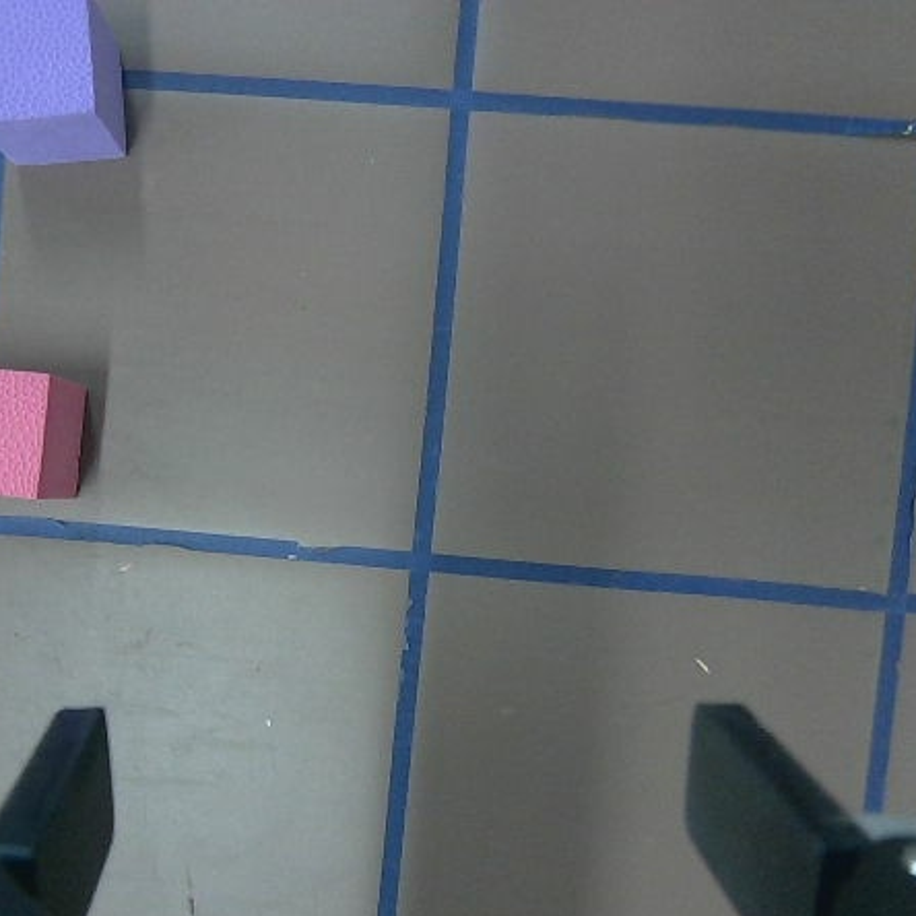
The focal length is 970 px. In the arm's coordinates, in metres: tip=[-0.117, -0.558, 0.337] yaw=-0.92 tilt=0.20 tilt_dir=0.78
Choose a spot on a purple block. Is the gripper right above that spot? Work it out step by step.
Purple block: pixel (44, 56)
Spot straight below the gripper: (384, 559)
Offset right in the picture ≈ -0.153 m
Offset up in the picture ≈ 0.237 m
Picture right, in the arm's axes = (cos(yaw), sin(yaw)) = (cos(-0.92), sin(-0.92)) = (0.606, -0.796)
Picture up, in the arm's axes = (-sin(yaw), cos(yaw)) = (0.796, 0.606)
Move = offset right × picture right + offset up × picture up = -0.153 × (0.606, -0.796) + 0.237 × (0.796, 0.606) = (0.096, 0.265) m
New position = tip + move = (-0.117, -0.558) + (0.096, 0.265) = (-0.021, -0.293) m
Distance to move = √(0.096² + 0.265²) = 0.282 m
Lined up (within 0.02 m)? 0.282 ≥ 0.02, so no
